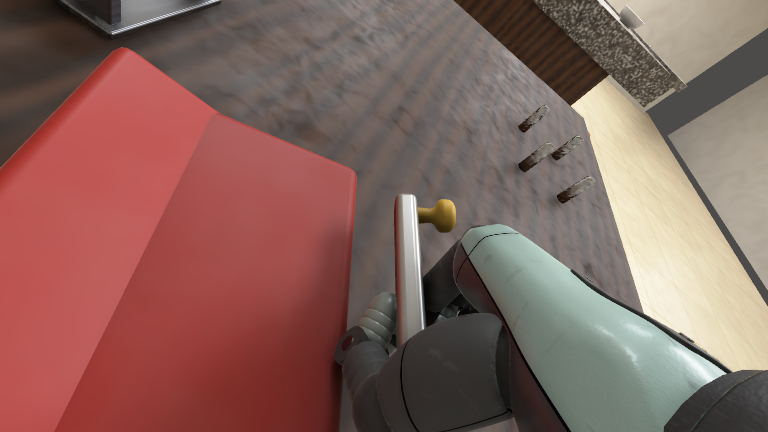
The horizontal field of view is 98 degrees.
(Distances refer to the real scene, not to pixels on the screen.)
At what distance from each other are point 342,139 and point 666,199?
5.825 meters

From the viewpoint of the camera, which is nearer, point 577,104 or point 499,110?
point 499,110

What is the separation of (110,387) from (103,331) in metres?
0.018

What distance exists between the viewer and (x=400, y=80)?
0.425 m

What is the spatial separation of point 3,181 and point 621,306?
0.597 ft

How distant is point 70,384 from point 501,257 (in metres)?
0.137

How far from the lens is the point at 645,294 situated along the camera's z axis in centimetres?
252.0

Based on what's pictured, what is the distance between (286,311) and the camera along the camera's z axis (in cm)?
14.5

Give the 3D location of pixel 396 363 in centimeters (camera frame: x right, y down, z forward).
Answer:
(0.4, 4.5, 10.1)

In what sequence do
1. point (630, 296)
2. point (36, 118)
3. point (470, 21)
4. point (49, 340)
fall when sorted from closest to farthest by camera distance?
point (49, 340) → point (36, 118) → point (630, 296) → point (470, 21)

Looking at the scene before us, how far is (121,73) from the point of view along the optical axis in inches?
5.76

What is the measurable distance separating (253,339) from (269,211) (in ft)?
0.202

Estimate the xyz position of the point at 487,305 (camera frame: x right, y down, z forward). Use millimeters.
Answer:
(32, 28, 103)

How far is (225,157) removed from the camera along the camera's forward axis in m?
0.169

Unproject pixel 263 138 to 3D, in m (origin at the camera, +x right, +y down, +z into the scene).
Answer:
(-0.068, -0.044, 0.188)

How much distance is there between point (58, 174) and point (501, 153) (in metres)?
0.462

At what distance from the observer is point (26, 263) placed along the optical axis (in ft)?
0.331

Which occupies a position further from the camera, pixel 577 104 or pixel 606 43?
pixel 577 104

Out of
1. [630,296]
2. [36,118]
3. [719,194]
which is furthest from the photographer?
[719,194]

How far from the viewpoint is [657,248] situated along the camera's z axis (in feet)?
10.684

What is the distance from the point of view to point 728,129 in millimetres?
7162

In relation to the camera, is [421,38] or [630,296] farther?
[421,38]

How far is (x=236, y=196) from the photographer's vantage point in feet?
0.527
